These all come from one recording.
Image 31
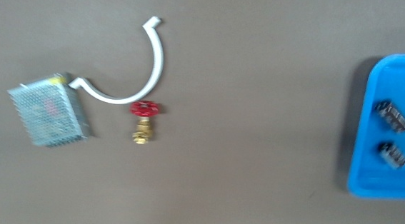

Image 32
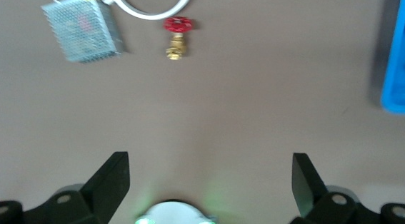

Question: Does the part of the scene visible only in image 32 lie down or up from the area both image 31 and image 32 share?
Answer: down

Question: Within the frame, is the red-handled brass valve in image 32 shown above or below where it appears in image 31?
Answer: above

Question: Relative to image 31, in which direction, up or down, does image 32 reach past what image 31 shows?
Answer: down

